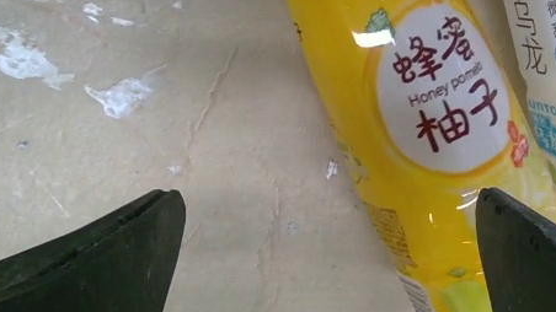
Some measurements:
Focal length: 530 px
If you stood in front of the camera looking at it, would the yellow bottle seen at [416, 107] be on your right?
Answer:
no
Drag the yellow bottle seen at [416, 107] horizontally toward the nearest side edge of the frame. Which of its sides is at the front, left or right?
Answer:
right
